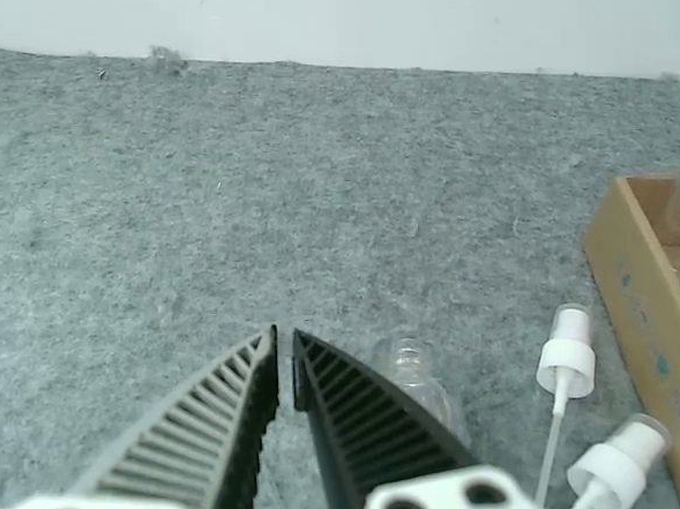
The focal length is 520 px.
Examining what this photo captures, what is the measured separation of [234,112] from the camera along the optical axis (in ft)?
1.425

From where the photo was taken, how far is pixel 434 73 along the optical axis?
462 mm

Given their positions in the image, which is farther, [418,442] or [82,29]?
[82,29]

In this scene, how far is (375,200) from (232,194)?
10.3 cm

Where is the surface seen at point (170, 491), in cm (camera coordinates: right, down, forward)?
(-2.6, 3.6, 7.9)

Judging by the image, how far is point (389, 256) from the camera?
0.332 meters

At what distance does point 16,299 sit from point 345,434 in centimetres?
29.4

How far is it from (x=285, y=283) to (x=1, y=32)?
0.440 m

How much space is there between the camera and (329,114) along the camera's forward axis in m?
0.429

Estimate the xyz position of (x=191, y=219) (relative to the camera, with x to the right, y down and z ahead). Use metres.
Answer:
(-0.103, -0.024, 0.359)

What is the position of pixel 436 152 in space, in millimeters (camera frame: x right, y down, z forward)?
(75, -78, 401)

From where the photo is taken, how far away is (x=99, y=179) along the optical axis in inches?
15.17

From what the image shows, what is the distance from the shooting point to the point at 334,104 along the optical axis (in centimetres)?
43.7

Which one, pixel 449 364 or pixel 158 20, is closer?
pixel 449 364

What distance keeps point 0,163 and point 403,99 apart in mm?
321

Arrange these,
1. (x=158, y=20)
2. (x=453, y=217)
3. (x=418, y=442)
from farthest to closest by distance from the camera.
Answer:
(x=158, y=20) > (x=453, y=217) > (x=418, y=442)

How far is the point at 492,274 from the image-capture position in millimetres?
320

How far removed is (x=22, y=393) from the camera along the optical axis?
272 mm

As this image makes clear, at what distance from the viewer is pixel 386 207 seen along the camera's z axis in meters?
0.364

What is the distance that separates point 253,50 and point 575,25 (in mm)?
288

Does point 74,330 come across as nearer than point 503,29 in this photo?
Yes

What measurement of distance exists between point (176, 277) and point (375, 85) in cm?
24.3

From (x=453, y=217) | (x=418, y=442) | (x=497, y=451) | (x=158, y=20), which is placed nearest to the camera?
(x=418, y=442)
